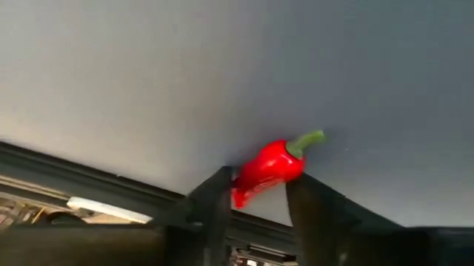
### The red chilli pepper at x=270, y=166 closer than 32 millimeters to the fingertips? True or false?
true

